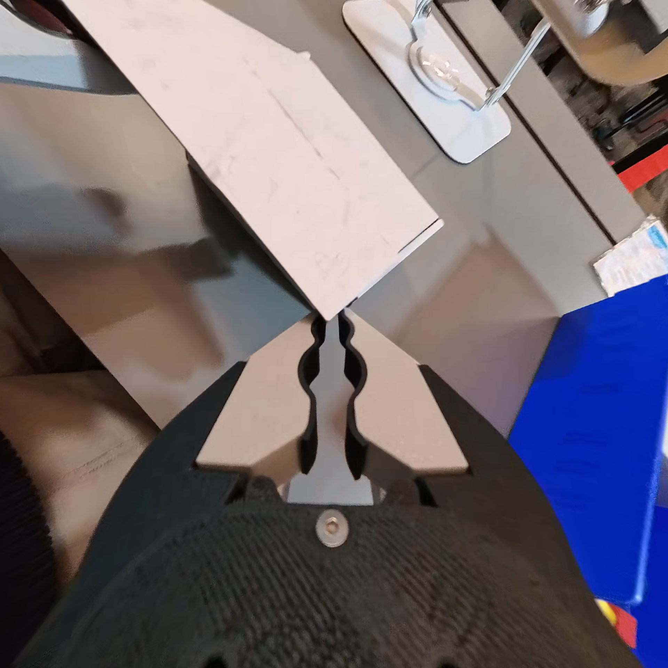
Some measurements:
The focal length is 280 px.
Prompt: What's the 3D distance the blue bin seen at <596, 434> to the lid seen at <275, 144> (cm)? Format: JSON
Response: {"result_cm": 26.1}

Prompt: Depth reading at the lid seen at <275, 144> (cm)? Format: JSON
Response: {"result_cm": 12.2}

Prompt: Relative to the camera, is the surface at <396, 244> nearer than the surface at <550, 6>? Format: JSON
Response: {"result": true}

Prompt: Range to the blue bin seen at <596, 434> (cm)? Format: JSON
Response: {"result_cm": 18.9}

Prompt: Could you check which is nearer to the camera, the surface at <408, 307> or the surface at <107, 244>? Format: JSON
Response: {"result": "surface at <107, 244>"}

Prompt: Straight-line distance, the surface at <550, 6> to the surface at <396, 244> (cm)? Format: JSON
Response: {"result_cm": 24.9}

